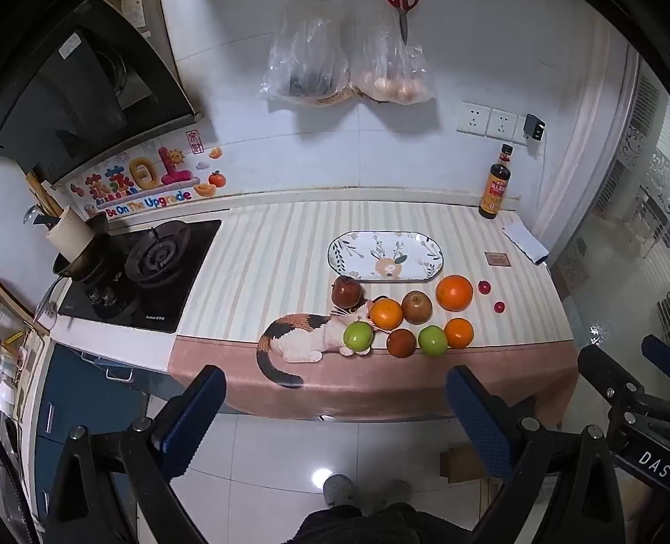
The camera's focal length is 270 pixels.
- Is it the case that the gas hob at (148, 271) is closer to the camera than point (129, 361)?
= No.
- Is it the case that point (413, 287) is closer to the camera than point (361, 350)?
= No.
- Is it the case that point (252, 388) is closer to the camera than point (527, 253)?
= Yes.
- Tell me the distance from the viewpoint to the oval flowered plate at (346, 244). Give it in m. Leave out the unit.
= 0.679
